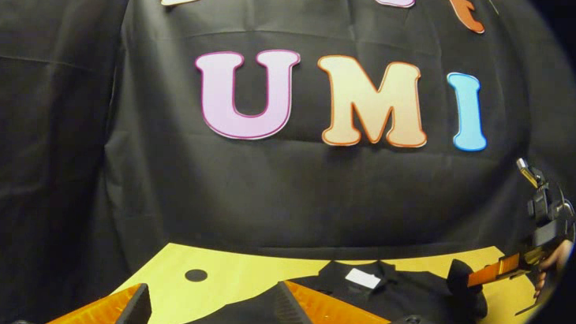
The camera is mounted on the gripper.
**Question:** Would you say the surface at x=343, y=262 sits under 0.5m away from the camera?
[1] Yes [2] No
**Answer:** 2

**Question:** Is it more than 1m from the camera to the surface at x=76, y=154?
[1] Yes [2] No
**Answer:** 2

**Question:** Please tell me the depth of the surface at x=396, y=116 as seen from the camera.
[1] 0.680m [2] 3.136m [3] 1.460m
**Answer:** 1

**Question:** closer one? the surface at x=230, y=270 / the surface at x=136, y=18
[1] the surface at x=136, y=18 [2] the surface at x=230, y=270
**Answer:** 2

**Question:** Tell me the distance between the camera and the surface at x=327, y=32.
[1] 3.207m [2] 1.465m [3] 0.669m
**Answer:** 3

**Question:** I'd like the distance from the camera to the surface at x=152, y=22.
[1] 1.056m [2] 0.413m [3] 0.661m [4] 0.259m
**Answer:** 3

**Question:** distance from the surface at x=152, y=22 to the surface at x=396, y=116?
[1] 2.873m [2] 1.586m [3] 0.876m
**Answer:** 3

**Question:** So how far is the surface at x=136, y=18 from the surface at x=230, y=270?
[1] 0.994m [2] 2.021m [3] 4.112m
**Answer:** 1

